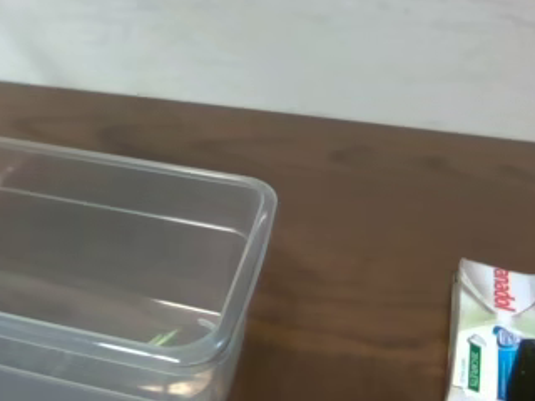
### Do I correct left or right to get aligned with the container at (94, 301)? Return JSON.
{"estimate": "left"}

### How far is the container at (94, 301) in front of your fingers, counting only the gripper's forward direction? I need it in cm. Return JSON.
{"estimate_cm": 21}

